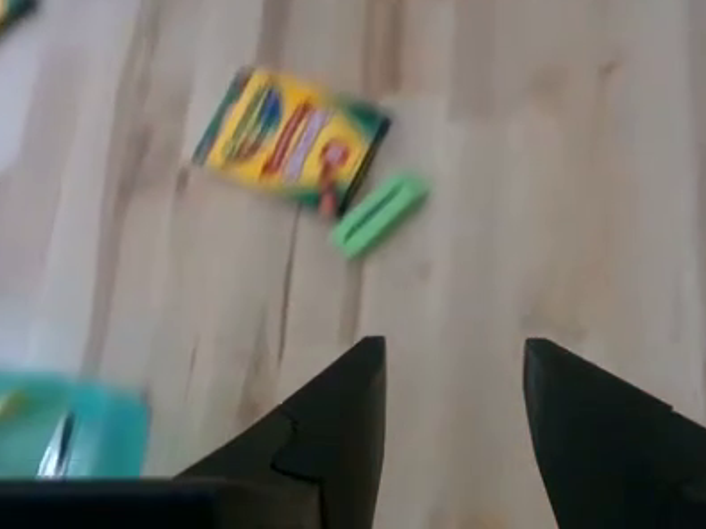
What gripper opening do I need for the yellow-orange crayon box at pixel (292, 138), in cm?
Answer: 7.2
